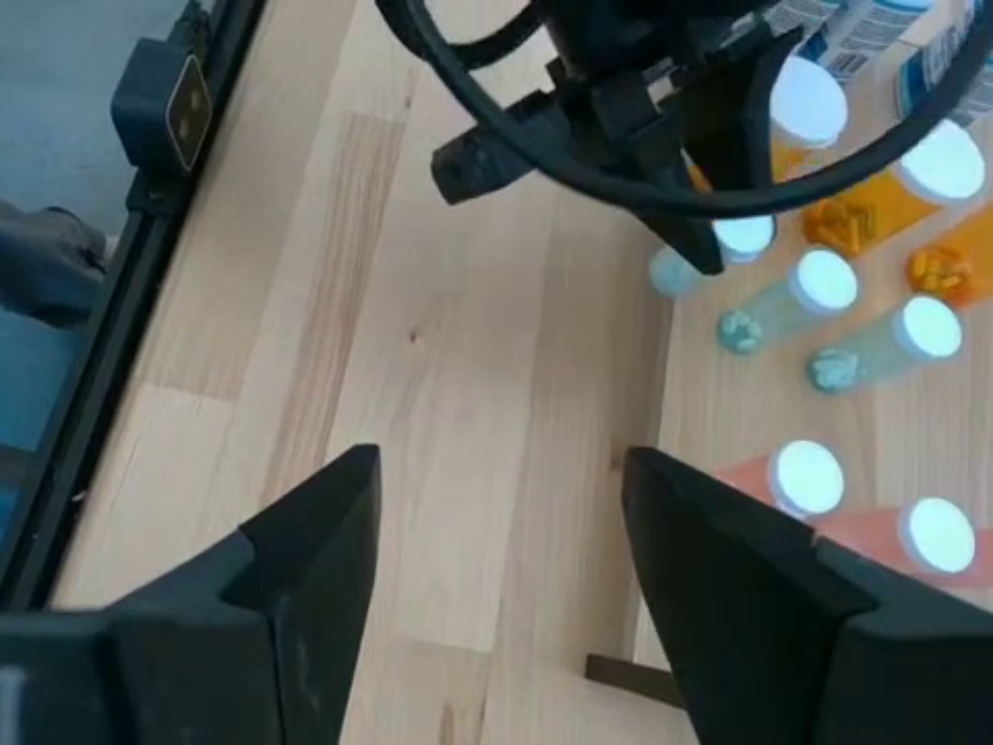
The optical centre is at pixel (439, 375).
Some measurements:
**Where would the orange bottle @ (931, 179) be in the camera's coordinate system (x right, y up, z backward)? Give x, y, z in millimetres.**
(221, 86, -294)

